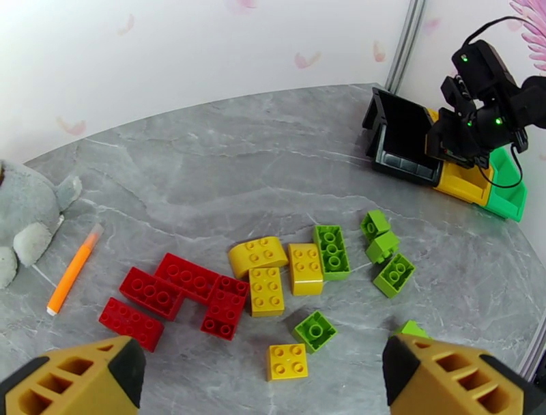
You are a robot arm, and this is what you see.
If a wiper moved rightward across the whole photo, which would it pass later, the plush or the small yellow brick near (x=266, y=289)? The small yellow brick.
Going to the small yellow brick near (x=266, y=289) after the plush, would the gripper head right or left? Right.
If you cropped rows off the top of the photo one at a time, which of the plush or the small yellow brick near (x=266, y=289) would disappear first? The plush.
